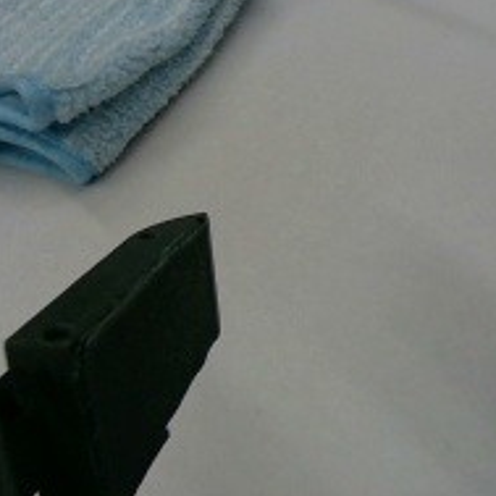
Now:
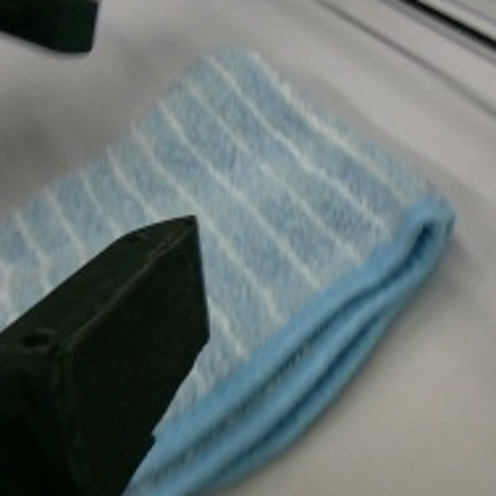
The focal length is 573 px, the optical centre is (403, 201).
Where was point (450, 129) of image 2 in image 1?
out of view
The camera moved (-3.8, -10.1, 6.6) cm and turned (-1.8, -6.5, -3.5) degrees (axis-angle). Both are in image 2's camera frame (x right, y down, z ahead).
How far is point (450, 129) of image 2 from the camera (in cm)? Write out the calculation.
Same point in image 1: out of view, so can't triangulate
Depth by eye: about 22.3 cm
